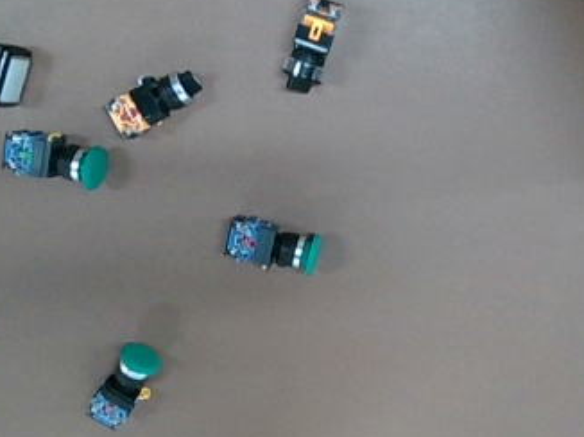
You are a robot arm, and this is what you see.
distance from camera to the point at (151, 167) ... 0.620 meters.
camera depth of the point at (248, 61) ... 0.592 meters.
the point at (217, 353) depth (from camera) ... 0.655 meters.
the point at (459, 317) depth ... 0.626 meters.
